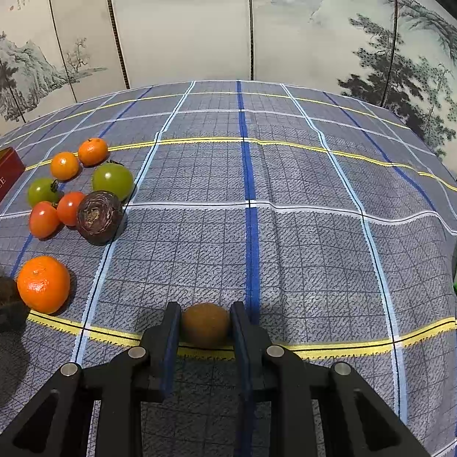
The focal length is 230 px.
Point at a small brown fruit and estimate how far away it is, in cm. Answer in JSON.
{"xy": [205, 324], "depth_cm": 10.5}
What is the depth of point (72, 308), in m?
0.135
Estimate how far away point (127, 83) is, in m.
0.701
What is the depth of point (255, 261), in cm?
14.5
